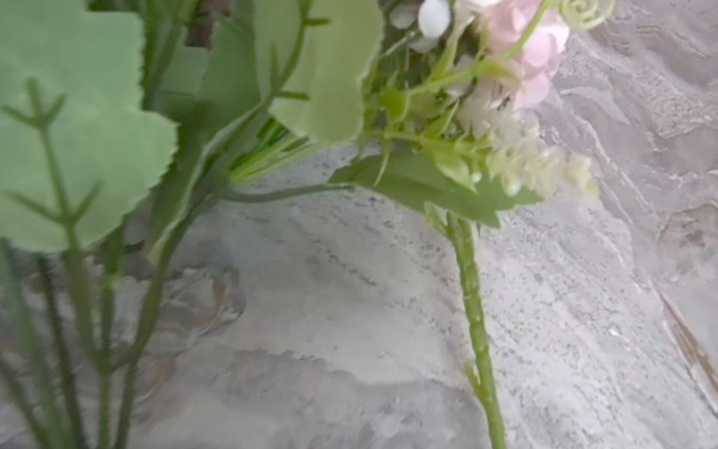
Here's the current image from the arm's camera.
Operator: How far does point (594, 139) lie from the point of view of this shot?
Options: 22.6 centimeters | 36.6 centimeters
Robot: 22.6 centimeters
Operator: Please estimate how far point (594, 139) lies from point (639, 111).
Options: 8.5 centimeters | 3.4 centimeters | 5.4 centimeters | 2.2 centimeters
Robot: 3.4 centimeters
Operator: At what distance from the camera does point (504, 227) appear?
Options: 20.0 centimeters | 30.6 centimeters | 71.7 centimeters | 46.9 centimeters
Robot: 20.0 centimeters
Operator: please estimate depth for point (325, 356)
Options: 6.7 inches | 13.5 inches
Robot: 6.7 inches
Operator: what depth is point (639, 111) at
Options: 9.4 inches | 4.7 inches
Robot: 9.4 inches
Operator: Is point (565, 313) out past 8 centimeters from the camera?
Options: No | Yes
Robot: Yes
